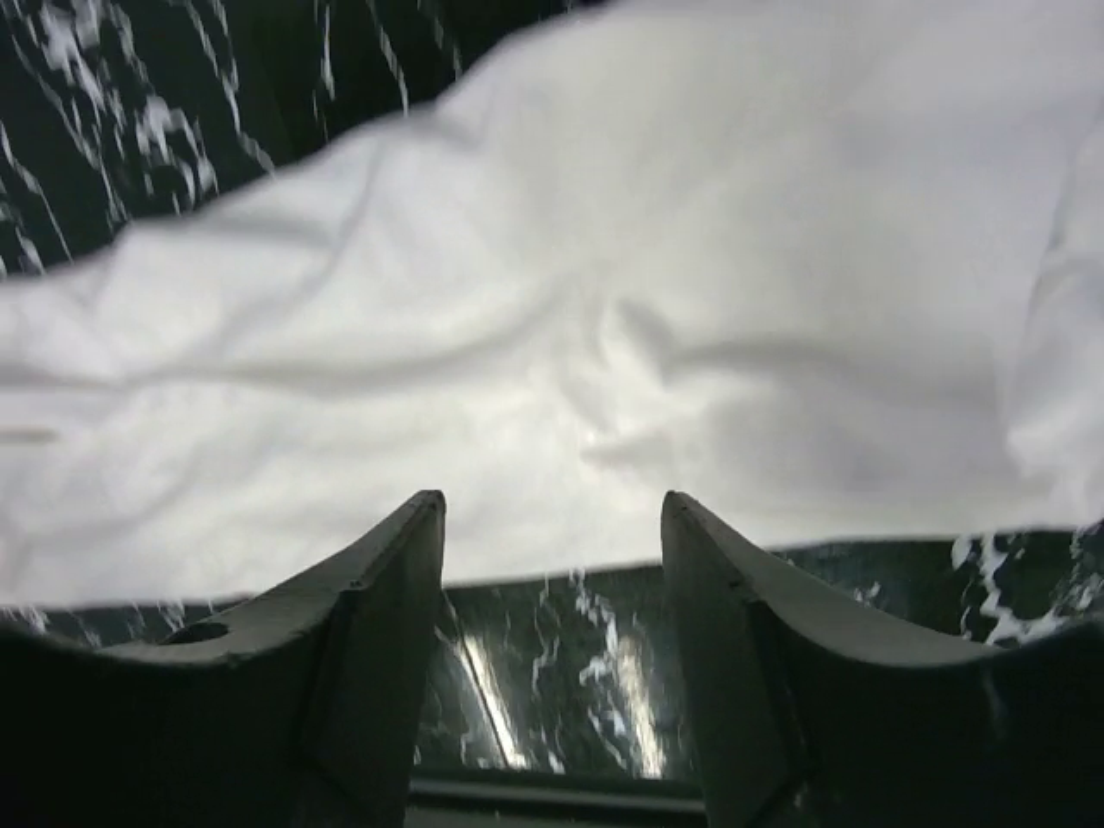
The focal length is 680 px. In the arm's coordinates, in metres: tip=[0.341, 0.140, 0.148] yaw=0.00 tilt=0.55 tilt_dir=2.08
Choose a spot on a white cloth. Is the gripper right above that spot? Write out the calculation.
White cloth: pixel (756, 257)
Where the gripper would land: (655, 340)
Offset right in the picture ~ 0.036 m
Offset up in the picture ~ 0.034 m
Picture right, in the arm's axes = (cos(yaw), sin(yaw)) = (cos(0.00), sin(0.00)) = (1.000, 0.000)
Picture up, in the arm's axes = (-sin(yaw), cos(yaw)) = (0.000, 1.000)
Move = offset right * picture right + offset up * picture up = 0.036 * (1.000, 0.000) + 0.034 * (0.000, 1.000) = (0.036, 0.034) m
Goal = tip + move = (0.341, 0.140) + (0.036, 0.034) = (0.377, 0.174) m
Distance to move = sqrt(0.036**2 + 0.034**2) = 0.050 m
Lined up (within 0.02 m)? 0.050 >= 0.02, so no
